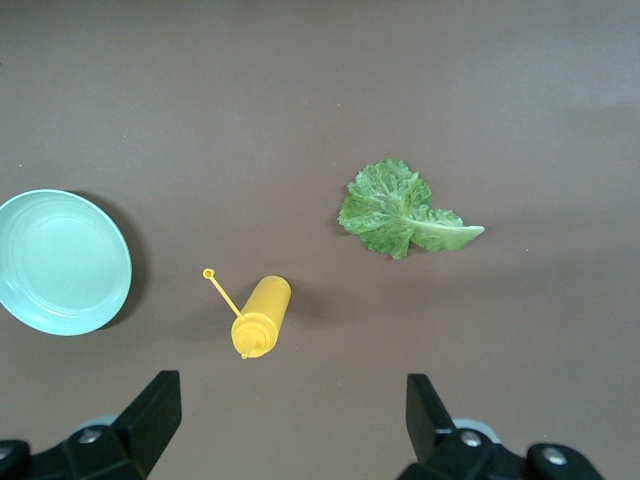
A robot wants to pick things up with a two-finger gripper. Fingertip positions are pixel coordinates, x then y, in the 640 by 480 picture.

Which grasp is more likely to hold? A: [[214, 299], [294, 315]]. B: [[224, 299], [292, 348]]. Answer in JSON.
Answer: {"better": "A", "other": "slips"}

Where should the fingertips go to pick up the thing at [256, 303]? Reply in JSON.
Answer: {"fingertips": [[220, 332], [293, 318]]}

